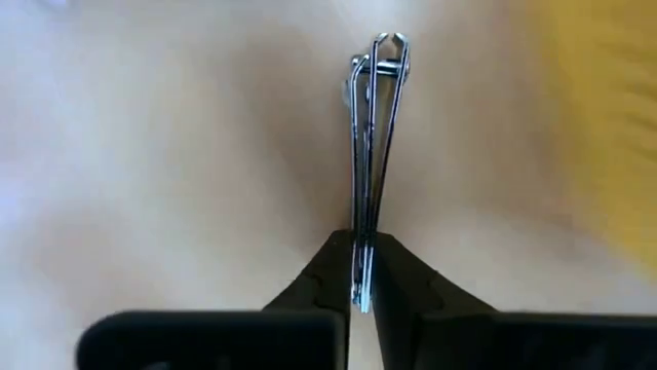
**Question:** In three-dimensional space, how far apart are the point at (x=640, y=205) and the point at (x=466, y=50)?
Options: 5 cm | 8 cm
**Answer:** 8 cm

**Question:** Which is the more faraway one, the point at (x=507, y=195) or the point at (x=382, y=269)?
Options: the point at (x=382, y=269) | the point at (x=507, y=195)
**Answer:** the point at (x=507, y=195)

**Question:** camera to the point at (x=640, y=205) distance pls
Options: 5 cm | 11 cm
**Answer:** 11 cm

